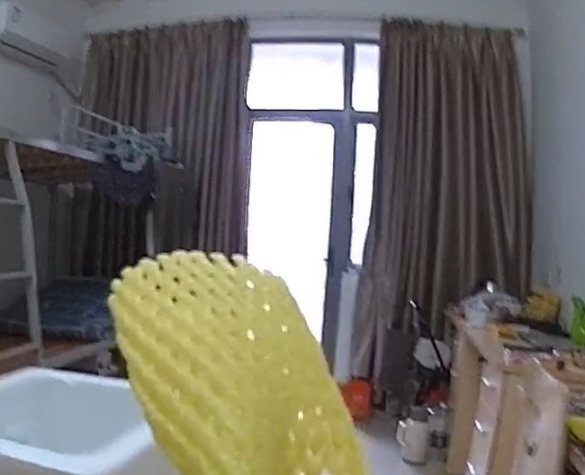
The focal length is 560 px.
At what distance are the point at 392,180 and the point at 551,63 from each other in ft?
4.483

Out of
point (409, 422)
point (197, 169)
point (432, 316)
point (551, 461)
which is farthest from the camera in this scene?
point (197, 169)

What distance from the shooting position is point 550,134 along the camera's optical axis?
319.1 cm

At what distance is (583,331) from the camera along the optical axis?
2221 millimetres

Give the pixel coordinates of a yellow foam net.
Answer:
(247, 419)

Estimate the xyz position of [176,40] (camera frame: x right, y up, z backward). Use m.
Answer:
(-0.845, 1.588, -4.092)

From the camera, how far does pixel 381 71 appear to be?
3.806 metres

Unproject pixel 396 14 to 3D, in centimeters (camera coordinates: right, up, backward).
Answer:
(77.3, 170.7, -385.7)

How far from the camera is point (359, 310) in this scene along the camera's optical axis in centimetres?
374.6

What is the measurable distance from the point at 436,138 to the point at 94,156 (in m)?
2.204

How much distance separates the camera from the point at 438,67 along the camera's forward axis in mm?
3726

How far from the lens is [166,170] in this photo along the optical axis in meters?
3.572

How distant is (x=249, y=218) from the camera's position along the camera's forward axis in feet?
13.219

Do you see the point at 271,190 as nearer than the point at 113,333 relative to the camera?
No

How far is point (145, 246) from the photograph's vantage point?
398.6 centimetres

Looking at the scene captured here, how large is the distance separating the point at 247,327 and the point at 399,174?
3689 mm

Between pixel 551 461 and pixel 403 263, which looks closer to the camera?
pixel 551 461

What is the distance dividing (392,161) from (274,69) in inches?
46.04
